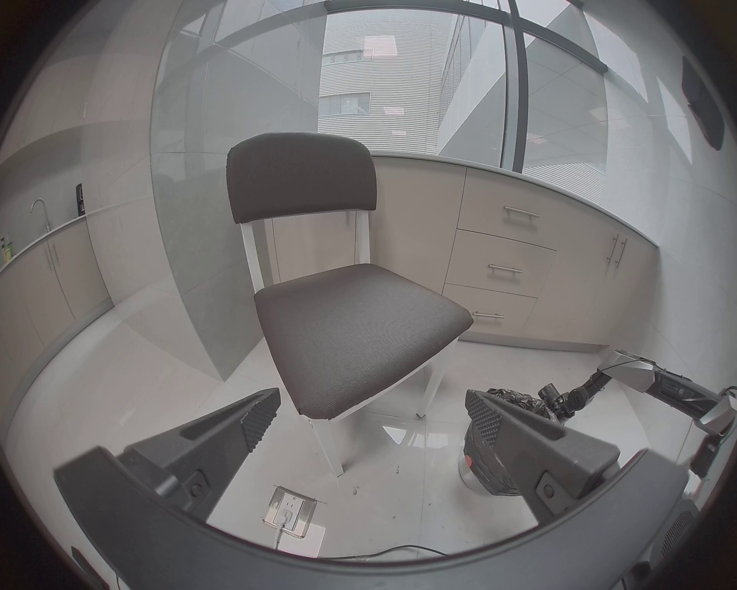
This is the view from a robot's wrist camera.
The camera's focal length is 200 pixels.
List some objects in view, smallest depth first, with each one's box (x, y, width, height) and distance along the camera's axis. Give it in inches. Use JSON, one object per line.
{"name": "dark brown chair", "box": [226, 133, 247, 343], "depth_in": 12.0}
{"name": "beige drawer cabinet", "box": [458, 168, 114, 81], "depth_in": 23.3}
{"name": "beige drawer cabinet", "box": [446, 230, 109, 67], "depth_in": 27.8}
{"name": "beige drawer cabinet", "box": [443, 284, 94, 51], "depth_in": 31.7}

